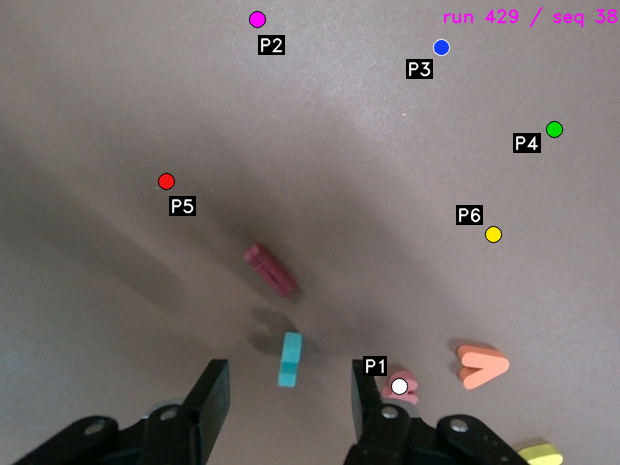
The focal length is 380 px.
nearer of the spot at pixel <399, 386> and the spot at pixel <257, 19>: the spot at pixel <257, 19>
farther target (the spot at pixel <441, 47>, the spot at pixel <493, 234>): the spot at pixel <493, 234>
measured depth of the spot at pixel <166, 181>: 165 millimetres
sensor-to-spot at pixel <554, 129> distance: 162 millimetres
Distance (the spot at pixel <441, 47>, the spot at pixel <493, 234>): 86 millimetres
